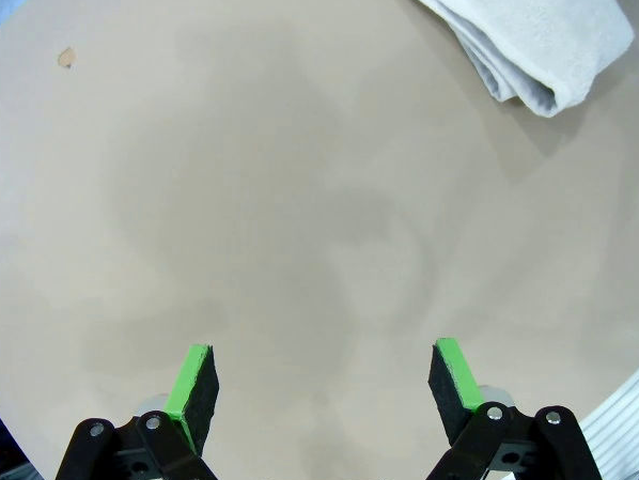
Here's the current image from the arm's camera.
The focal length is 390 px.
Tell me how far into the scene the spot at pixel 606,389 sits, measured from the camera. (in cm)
~27.1 centimeters
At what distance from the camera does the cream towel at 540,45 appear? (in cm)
~23.5 centimeters
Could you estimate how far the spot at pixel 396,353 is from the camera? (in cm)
~26.0 centimeters
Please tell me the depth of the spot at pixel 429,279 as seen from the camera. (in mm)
~257 millimeters
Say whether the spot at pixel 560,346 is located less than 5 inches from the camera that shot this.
Nope
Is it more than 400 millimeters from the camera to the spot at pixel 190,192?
Nope
